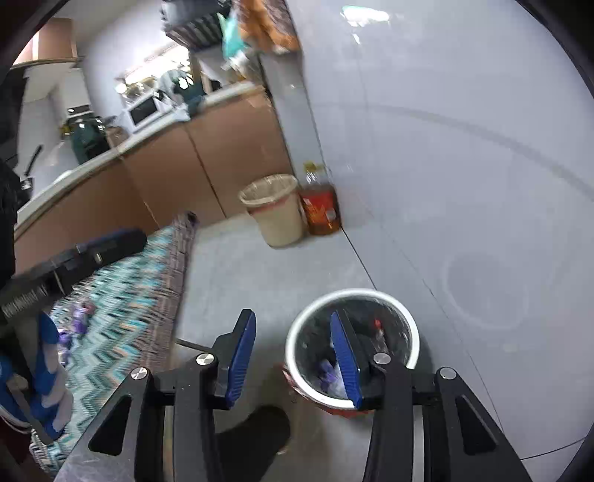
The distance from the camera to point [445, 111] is 18 cm.
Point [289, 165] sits 118 cm from the camera.
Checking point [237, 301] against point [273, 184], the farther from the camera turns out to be point [273, 184].
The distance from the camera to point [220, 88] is 102 cm.
